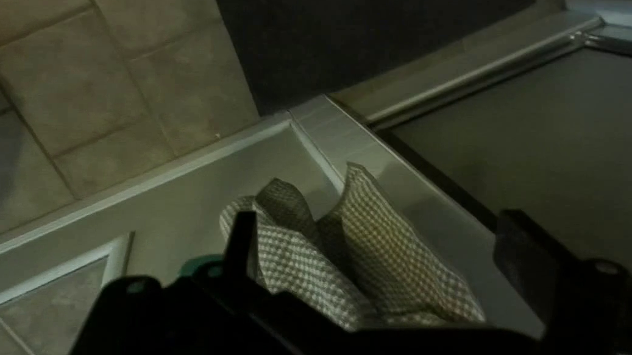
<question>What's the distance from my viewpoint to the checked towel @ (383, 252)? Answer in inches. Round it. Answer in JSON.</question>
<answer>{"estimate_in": 19}</answer>
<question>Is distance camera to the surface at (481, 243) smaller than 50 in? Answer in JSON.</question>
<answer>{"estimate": true}</answer>
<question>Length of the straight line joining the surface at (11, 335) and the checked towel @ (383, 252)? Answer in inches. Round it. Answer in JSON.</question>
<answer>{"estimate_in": 31}</answer>
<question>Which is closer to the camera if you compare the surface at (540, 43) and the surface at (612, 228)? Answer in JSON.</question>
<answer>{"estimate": "surface at (612, 228)"}</answer>
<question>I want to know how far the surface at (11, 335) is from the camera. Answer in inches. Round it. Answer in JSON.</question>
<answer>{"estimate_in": 34}</answer>
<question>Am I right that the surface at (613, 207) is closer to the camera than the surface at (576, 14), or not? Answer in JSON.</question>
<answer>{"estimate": true}</answer>
